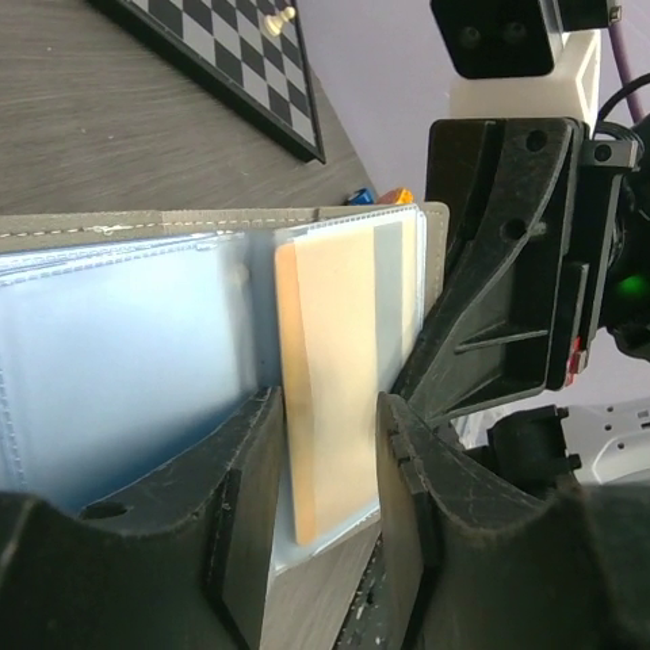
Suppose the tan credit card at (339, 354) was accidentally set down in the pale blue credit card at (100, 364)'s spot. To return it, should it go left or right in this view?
right
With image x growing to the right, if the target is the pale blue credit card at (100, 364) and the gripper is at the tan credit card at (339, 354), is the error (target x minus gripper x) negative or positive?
negative
